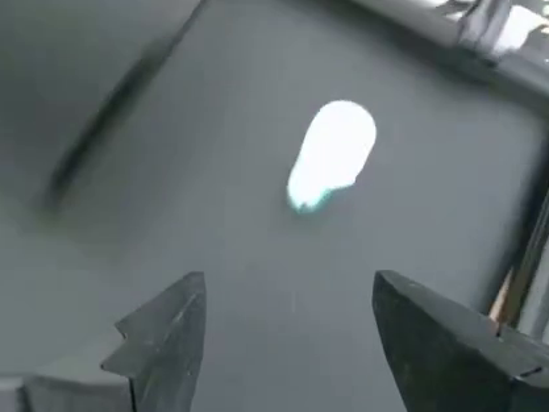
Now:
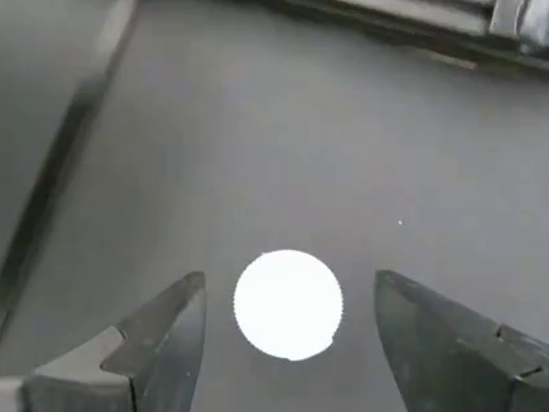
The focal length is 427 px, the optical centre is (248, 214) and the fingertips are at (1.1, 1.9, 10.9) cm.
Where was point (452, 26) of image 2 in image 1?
[432, 38]
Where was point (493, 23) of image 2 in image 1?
[461, 38]
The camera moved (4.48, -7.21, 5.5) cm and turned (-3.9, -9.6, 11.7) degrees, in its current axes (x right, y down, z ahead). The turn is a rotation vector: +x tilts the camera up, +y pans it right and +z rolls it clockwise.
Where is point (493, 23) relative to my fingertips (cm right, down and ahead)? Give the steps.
In image 1: (461, 38)
Lens distortion: small
Without the rotation = (461, 38) rotated by (3.9, 9.6, -11.7) degrees = (518, -71)
Disparity in y = -71 - 23 = -94 px
Pixels from centre = -71 - 214 = -285 px
Depth = (focal length * move down - pixels from centre * move ahead) / disparity = (427 * (-7.21) - (-285) * 5.5) / (-94) = (-3078.67 - (-1567.5)) / (-94) = -1511.17 / (-94) = 16.1 cm
Right of the camera ~ 9.4 cm
Down from the camera ~ -7.3 cm
From the fingertips = (right, down, depth) - fingertips = (9.4, -7.3, 16.1) - (1.1, 1.9, 10.9) = (8.3, -9.2, 5.2) cm
Between the fingers? no
